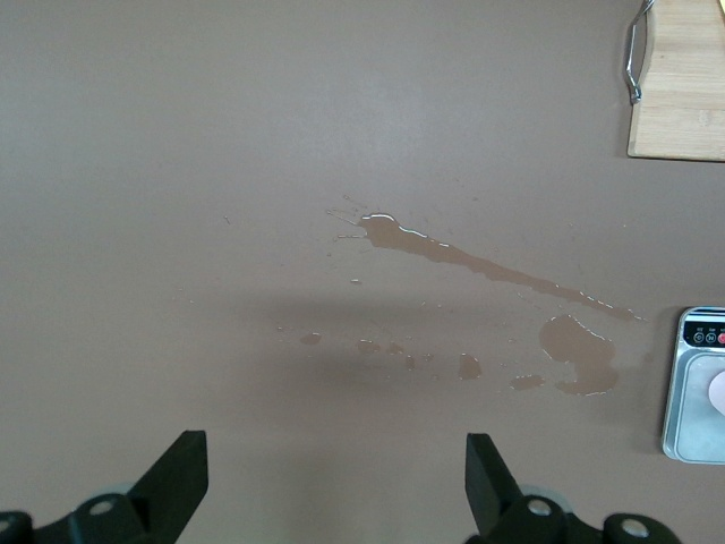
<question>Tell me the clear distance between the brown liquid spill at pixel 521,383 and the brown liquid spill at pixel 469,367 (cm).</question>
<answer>4 centimetres</answer>
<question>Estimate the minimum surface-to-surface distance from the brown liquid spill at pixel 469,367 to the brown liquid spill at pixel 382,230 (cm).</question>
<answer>10 centimetres</answer>
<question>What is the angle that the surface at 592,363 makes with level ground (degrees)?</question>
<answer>0 degrees</answer>
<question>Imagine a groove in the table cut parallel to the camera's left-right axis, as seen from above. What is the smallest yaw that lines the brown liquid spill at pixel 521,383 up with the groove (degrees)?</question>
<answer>9 degrees</answer>
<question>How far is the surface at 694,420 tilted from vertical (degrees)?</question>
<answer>88 degrees</answer>
